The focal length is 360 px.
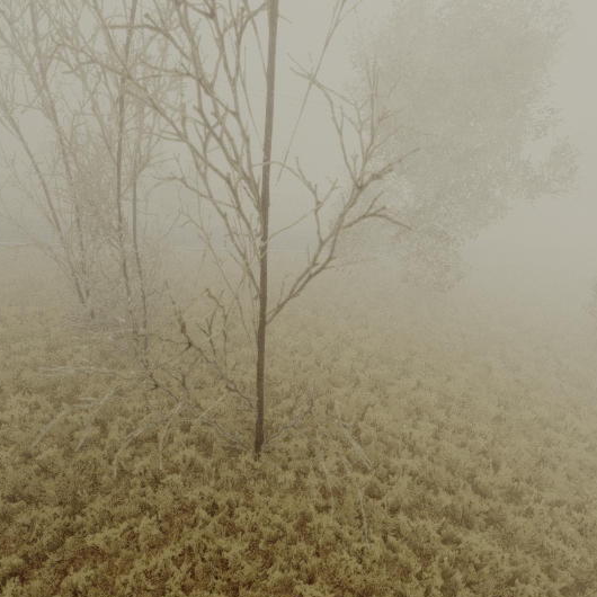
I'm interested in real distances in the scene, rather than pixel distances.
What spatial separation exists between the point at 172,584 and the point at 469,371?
429 inches

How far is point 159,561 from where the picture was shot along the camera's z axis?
6.01 metres

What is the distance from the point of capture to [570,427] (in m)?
10.6

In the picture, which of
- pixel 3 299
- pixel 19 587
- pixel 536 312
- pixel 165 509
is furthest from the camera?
pixel 536 312

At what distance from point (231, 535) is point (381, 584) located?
291 cm

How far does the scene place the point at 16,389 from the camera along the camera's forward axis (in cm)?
953

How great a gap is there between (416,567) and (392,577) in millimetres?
482

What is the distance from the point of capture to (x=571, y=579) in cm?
637

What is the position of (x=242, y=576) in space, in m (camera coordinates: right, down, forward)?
(-0.96, 4.84, 6.05)

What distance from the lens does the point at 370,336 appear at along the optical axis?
15.1m

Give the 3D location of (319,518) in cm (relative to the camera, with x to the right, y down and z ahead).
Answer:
(41, 431, 680)

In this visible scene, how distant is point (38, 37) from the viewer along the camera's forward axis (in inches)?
373

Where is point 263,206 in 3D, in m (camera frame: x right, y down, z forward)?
(-0.63, -1.64, 6.64)

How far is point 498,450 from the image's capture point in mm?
9120

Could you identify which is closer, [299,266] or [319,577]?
[319,577]

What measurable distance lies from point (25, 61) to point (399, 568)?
1358 cm

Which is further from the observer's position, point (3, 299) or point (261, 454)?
point (3, 299)

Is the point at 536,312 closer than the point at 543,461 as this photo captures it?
No

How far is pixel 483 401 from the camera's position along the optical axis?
11.0m

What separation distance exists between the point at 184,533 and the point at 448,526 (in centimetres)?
537

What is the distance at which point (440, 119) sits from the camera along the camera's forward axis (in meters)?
15.7

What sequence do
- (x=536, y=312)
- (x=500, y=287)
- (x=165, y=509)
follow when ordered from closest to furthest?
1. (x=165, y=509)
2. (x=536, y=312)
3. (x=500, y=287)

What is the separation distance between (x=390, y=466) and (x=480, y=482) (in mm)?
2175
